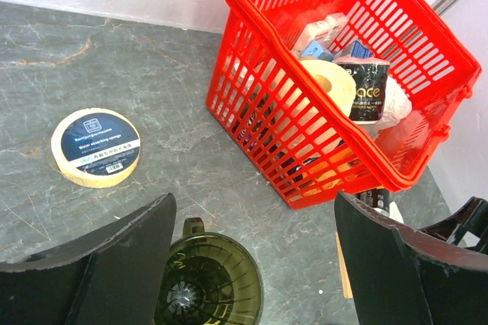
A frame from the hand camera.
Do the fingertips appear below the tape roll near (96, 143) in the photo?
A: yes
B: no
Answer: A
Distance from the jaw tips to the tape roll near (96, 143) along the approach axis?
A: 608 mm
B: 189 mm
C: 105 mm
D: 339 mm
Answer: B
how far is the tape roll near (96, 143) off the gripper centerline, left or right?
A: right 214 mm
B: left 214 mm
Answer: B
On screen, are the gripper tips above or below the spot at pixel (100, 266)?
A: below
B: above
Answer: B
